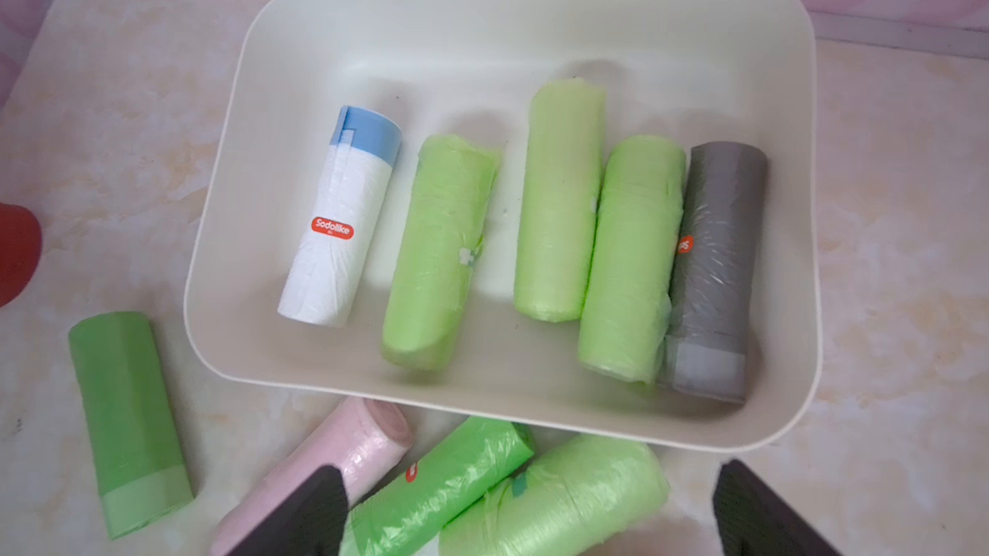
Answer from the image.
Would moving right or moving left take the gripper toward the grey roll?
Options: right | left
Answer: right
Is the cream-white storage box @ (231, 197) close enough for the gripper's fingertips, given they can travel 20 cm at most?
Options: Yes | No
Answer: No
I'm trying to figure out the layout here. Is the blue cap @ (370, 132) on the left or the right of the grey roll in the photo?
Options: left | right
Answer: left
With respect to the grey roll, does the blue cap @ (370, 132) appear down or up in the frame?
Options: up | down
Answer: up
